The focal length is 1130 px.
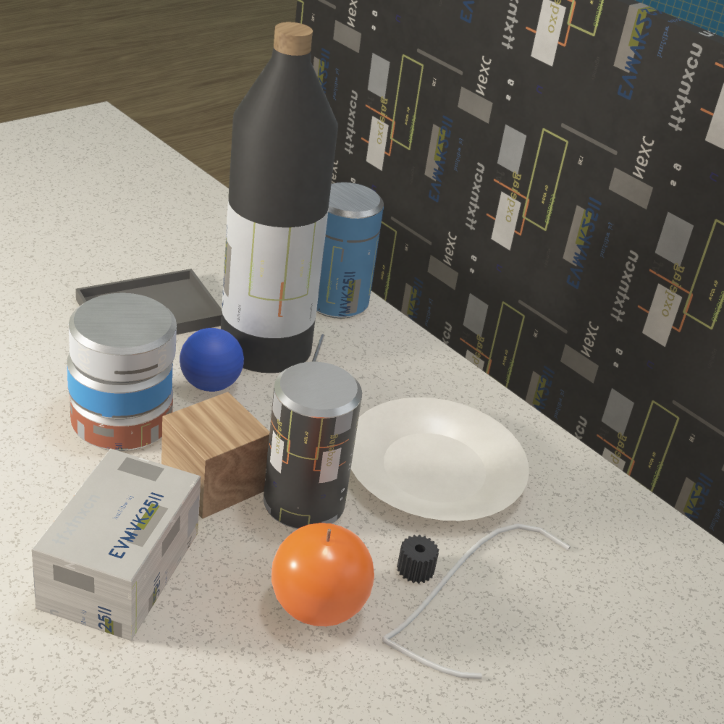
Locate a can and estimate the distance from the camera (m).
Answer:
[310, 444], 0.832 m

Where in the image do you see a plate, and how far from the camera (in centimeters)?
(439,459), 97.2 centimeters

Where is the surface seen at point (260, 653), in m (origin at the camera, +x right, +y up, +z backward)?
(-0.071, -0.203, -0.787)

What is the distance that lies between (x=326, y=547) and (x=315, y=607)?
41mm

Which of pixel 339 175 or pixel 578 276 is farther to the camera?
pixel 339 175

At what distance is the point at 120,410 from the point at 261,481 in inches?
4.96

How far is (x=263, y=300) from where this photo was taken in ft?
3.281

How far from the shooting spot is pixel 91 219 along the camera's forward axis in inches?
48.50

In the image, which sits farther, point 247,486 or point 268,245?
point 268,245

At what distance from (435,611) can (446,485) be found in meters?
0.136

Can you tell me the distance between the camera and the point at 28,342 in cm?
104.1

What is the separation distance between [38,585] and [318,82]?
45.0cm

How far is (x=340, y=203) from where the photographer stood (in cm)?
107.4

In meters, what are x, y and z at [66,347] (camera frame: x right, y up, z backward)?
(-0.272, 0.013, -1.041)

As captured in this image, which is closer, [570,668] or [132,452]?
[570,668]

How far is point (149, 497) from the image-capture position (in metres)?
0.811

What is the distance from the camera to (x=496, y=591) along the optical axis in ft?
2.825

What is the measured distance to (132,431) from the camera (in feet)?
3.028

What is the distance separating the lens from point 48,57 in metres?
3.412
